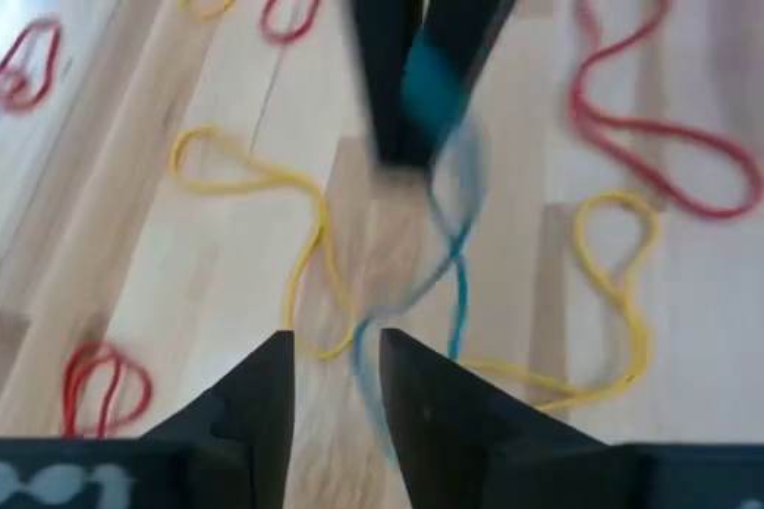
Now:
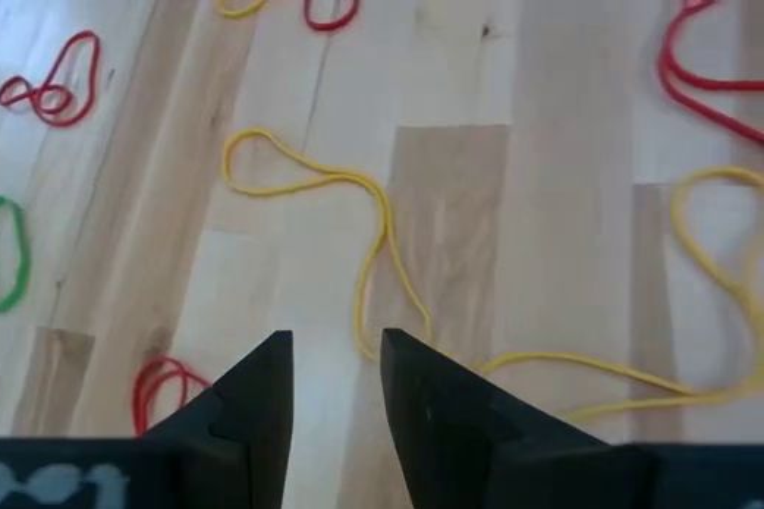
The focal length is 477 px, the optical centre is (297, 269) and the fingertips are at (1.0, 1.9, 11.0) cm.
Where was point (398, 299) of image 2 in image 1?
[326, 295]
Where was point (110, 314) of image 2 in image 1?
[49, 297]
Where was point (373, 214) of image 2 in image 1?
[310, 215]
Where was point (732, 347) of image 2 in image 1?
[613, 351]
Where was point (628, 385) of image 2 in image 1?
[524, 386]
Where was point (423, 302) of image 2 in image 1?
[350, 299]
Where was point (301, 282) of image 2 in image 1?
[238, 275]
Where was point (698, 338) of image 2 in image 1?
[587, 343]
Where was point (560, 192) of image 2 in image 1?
[480, 207]
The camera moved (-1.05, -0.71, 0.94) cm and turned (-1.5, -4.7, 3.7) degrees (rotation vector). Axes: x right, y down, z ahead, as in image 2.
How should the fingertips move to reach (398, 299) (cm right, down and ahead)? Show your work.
In image 1: (326, 295)
Lens distortion: small
Corrected for the turn = (326, 295) rotated by (1.5, 4.7, -3.7) degrees = (367, 279)
Parallax in x = 367 - 398 = -31 px
Pixels from centre = 367 - 297 = 70 px
Depth = (focal length * move right - pixels from centre * move ahead) / parallax = (477 * (-1.05) - 70 * 0.94) / (-31) = (-500.85 - 65.8) / (-31) = -566.65 / (-31) = 18.3 cm
Right of the camera = (x - centre x) * depth / focal length = (398 - 297) * 18.3 / 477 = 3.9 cm
Down from the camera = (y - centre y) * depth / focal length = (299 - 269) * 18.3 / 477 = 1.2 cm
Offset = (right, down, depth) - fingertips = (3.9, 1.2, 18.3) - (1.0, 1.9, 11.0) = (2.9, -0.7, 7.3) cm
Would the fingertips close on that exact spot? no
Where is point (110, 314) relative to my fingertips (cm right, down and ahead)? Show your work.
In image 1: (49, 297)
Lens distortion: small
Corrected for the turn = (49, 297) rotated by (1.5, 4.7, -3.7) degrees = (99, 298)
Parallax in y = 298 - 314 = -16 px
Pixels from centre = 298 - 269 = 29 px
Depth = (focal length * move down - pixels from centre * move ahead) / parallax = (477 * (-0.71) - 29 * 0.94) / (-16) = (-338.67 - 27.26) / (-16) = -365.93 / (-16) = 22.9 cm
Right of the camera = (x - centre x) * depth / focal length = (110 - 297) * 22.9 / 477 = -9.0 cm
Down from the camera = (y - centre y) * depth / focal length = (314 - 269) * 22.9 / 477 = 2.2 cm
Offset = (right, down, depth) - fingertips = (-9.0, 2.2, 22.9) - (1.0, 1.9, 11.0) = (-10.0, 0.3, 11.9) cm
Would the fingertips close on that exact spot? no
